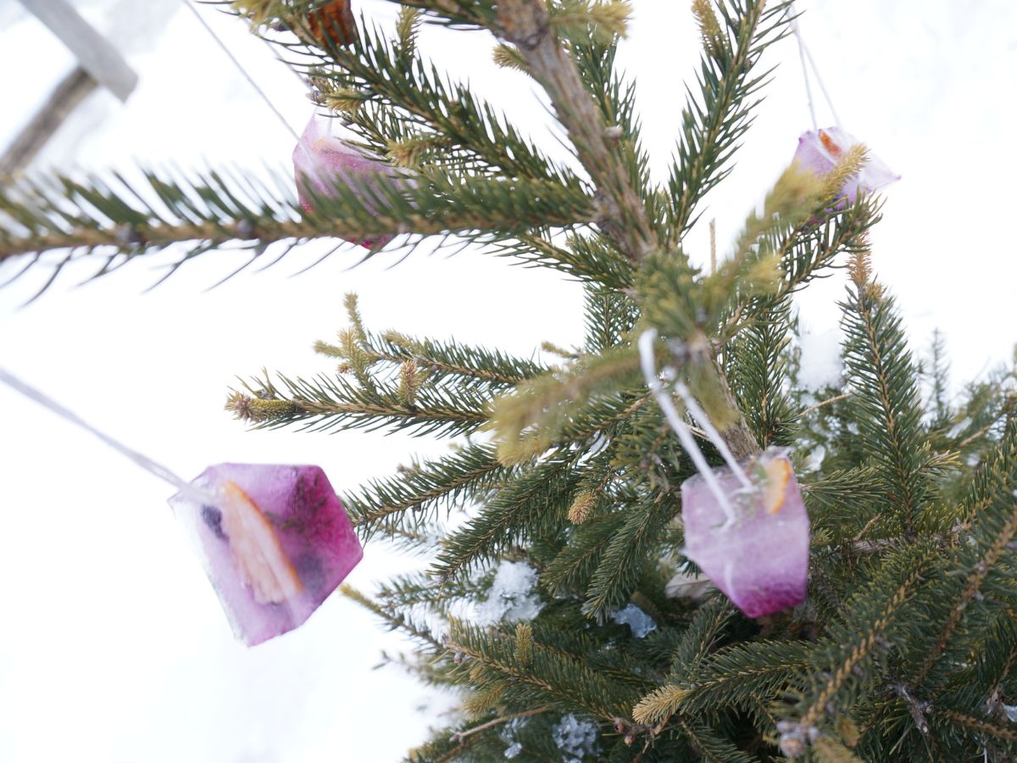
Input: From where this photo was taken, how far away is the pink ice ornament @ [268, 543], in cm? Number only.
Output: 40.4
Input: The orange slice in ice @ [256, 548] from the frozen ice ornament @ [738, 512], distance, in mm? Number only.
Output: 186
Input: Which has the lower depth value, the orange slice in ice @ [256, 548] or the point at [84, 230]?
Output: point at [84, 230]
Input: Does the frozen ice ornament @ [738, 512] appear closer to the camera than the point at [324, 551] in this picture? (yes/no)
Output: yes
